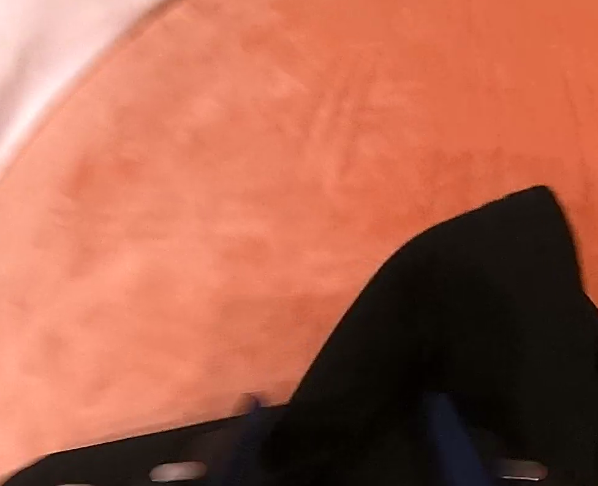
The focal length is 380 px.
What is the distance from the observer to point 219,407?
0.18 m

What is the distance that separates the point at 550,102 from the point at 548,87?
0.02m

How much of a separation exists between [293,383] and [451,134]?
0.552 ft

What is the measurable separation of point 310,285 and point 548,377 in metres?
0.12

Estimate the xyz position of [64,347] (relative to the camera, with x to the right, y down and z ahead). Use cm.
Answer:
(-20.5, 7.9, 26.9)

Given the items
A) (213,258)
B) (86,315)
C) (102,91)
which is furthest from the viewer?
(102,91)

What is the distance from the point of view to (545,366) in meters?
0.12

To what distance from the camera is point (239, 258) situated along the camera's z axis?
0.741ft

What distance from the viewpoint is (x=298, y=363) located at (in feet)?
0.59

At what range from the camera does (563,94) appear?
7.53 inches

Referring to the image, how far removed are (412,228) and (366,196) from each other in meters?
0.04

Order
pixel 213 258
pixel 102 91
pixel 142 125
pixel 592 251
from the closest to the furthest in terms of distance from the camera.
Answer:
pixel 592 251, pixel 213 258, pixel 142 125, pixel 102 91

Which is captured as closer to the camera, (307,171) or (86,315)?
(307,171)

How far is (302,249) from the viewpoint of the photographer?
210 mm

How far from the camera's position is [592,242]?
0.477 ft

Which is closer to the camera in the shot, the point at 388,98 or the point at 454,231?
the point at 454,231

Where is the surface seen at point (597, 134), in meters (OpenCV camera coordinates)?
(0.176, -0.075, 0.169)

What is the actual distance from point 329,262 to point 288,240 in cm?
3.1

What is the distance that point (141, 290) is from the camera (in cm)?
25.2

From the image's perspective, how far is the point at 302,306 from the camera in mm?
193

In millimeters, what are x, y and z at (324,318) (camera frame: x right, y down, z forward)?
(13, 38, 185)

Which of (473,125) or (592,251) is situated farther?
(473,125)

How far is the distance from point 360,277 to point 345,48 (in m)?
0.22
